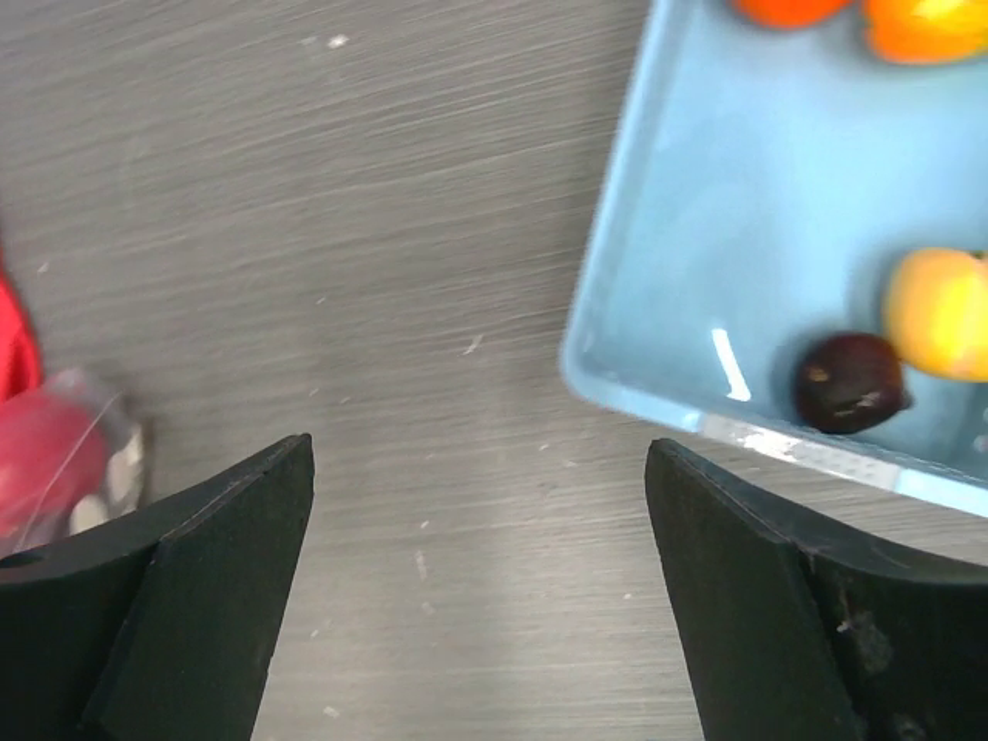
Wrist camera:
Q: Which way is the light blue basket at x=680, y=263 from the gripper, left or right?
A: Right, no doubt.
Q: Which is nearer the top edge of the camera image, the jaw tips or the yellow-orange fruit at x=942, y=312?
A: The yellow-orange fruit at x=942, y=312 is nearer the top of the camera image than the jaw tips.
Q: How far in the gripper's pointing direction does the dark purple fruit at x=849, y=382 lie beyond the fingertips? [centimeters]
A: 9.5 centimeters more.
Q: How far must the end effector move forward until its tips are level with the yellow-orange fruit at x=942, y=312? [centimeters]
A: 11.0 centimeters ahead.
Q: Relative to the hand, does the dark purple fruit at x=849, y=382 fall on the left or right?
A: Looks like right.
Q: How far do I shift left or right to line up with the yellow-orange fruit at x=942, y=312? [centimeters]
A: It's 20.4 centimeters right.
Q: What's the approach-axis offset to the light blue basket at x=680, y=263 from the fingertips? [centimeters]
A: 18.0 centimeters more.
